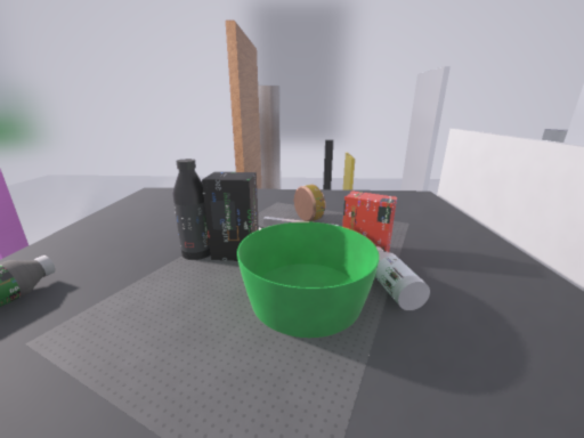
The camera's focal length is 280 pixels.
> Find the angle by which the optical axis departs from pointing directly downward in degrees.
69
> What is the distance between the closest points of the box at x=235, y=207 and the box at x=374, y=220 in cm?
15.4
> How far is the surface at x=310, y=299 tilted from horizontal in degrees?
82
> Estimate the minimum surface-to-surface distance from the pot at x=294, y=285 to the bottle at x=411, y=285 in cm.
2.6
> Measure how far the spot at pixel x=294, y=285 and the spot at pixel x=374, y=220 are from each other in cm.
17.6
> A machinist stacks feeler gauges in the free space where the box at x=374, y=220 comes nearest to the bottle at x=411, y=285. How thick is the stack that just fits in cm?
1.1
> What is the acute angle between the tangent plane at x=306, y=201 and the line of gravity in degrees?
1
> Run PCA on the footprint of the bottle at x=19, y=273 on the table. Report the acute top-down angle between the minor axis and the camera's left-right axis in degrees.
22
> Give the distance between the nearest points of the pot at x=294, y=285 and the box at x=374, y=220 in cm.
6.1
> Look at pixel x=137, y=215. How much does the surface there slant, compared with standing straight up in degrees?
90
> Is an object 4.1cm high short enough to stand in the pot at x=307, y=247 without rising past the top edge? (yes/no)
yes
